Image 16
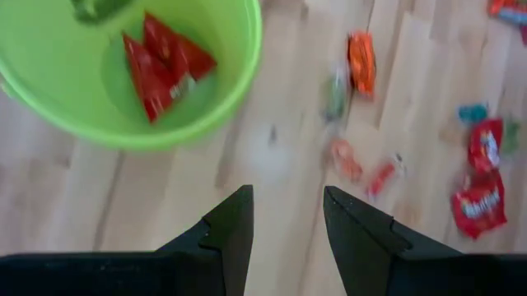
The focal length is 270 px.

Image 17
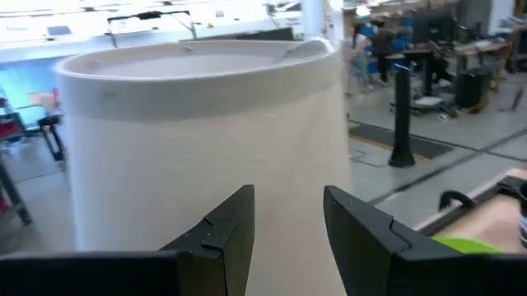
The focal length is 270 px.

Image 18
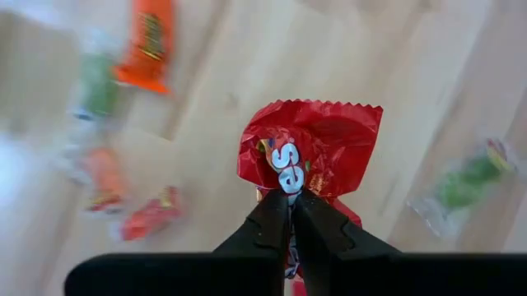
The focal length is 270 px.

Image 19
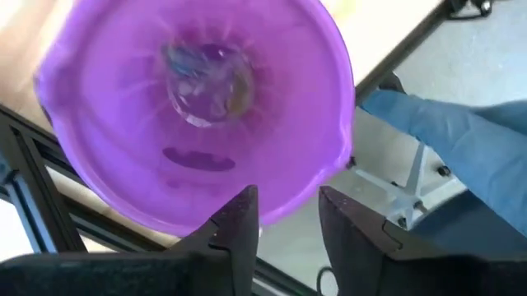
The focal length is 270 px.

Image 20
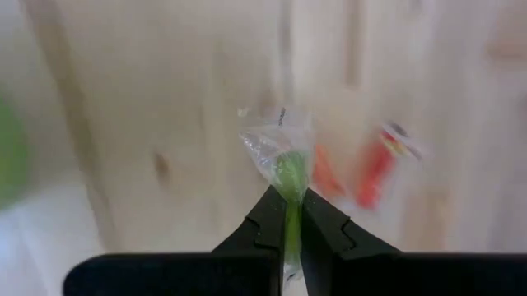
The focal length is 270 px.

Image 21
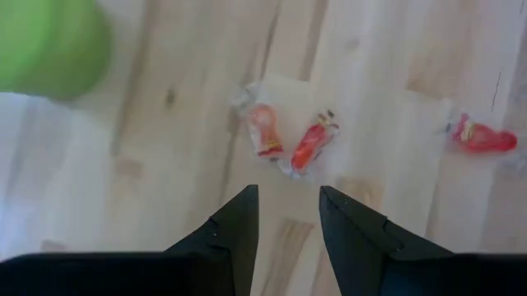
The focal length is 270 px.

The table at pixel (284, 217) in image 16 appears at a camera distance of 29.2 cm.
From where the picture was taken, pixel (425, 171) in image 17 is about 257.0 cm away.
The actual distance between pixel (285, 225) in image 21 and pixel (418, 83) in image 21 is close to 17.8 cm.
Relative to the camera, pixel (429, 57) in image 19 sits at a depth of 114.8 cm.
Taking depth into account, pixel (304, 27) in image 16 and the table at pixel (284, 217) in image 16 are 21.4 cm apart.
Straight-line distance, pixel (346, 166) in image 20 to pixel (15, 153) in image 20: 19.8 cm.
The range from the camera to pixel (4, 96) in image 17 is 315.7 cm.
